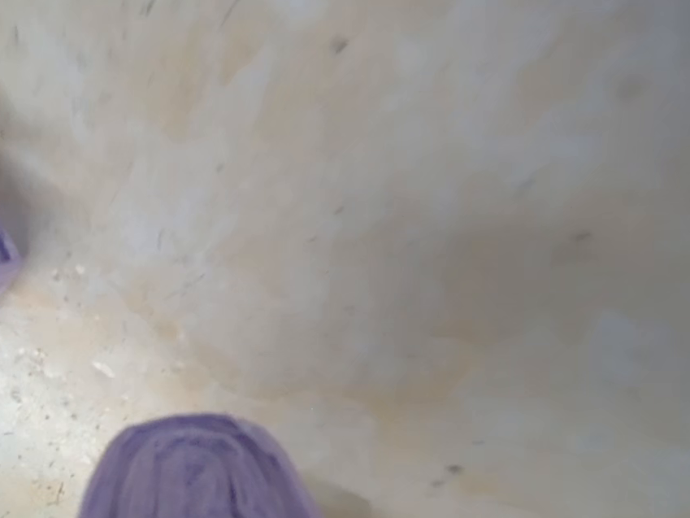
the point at (72, 281) distance to camera (mm): 135
the point at (110, 320) camera range (mm): 139
the point at (429, 196) camera range (mm): 153
